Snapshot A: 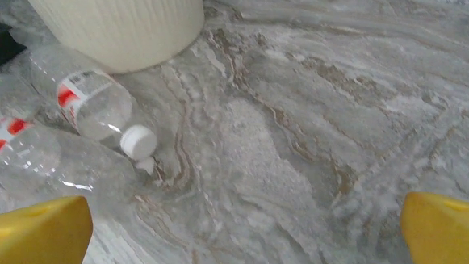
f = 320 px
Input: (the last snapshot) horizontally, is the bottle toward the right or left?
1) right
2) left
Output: 2) left
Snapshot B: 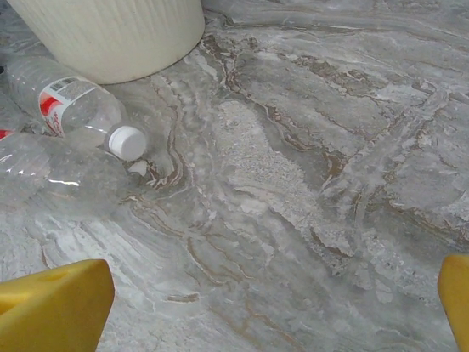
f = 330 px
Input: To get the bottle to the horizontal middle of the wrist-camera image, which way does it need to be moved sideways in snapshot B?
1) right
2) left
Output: 1) right
